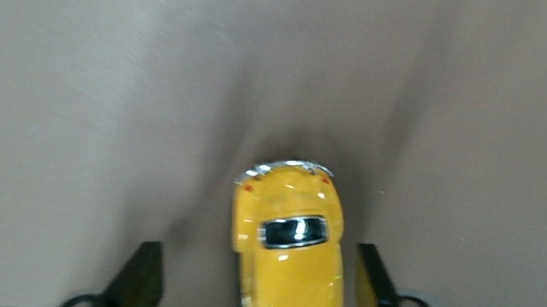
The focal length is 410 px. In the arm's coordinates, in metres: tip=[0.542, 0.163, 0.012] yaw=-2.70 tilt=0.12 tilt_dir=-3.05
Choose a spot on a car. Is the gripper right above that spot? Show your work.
Car: pixel (258, 260)
Where the gripper would land: (260, 258)
Error right in the image ≈ -0.002 m
Error up in the image ≈ 0.008 m
Image right, in the arm's axes = (cos(yaw), sin(yaw)) = (cos(-2.70), sin(-2.70)) = (-0.904, -0.427)
Image up, in the arm's axes = (-sin(yaw), cos(yaw)) = (0.427, -0.904)
Move = error right · image right + error up · image up = -0.002 · (-0.904, -0.427) + 0.008 · (0.427, -0.904) = (0.005, -0.006) m
Goal = tip + move = (0.542, 0.163) + (0.005, -0.006) = (0.547, 0.157) m
Length of the move = √(0.005² + (-0.006)²) = 0.008 m
Lined up (within 0.02 m)? 0.008 < 0.02, so yes
